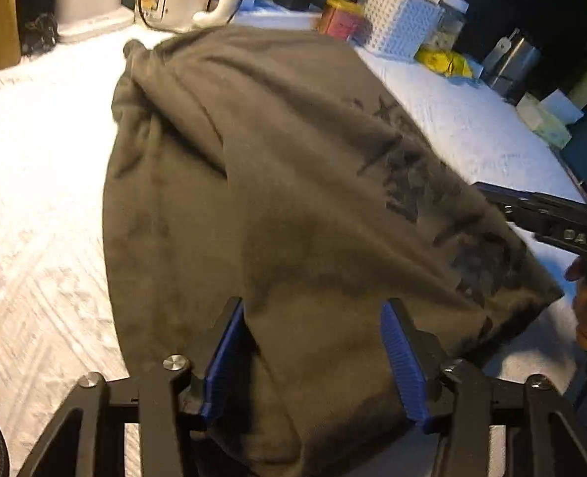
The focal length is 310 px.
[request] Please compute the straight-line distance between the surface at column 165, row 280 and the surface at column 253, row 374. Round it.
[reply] Approximately 0.06 metres.
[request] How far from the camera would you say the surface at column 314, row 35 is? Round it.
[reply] Approximately 0.27 metres.
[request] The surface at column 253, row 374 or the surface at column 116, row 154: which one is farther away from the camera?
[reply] The surface at column 116, row 154.
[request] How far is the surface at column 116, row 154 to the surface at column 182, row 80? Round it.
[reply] Approximately 0.07 metres.
